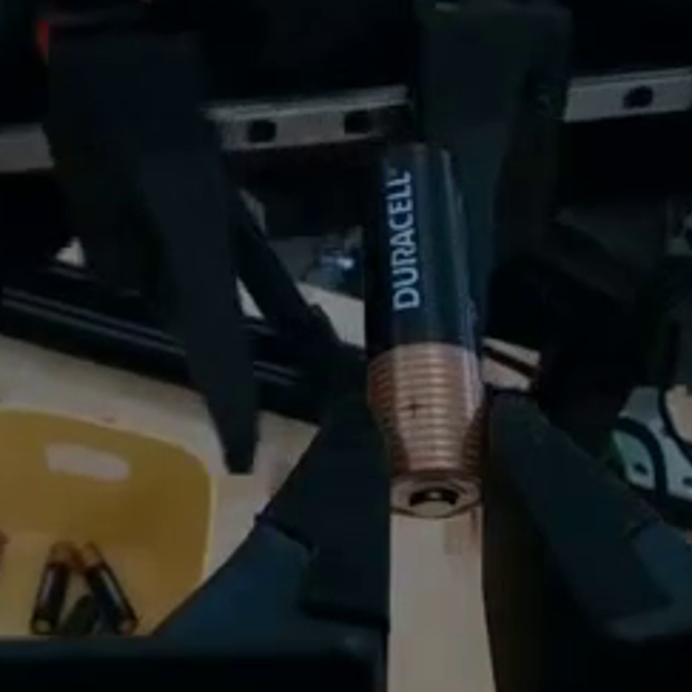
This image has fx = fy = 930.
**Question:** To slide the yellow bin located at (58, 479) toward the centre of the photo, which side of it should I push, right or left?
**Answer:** left

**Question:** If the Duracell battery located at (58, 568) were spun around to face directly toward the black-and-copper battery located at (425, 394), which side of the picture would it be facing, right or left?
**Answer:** right

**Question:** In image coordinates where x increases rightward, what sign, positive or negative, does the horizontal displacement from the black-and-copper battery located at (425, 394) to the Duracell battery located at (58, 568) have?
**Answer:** negative

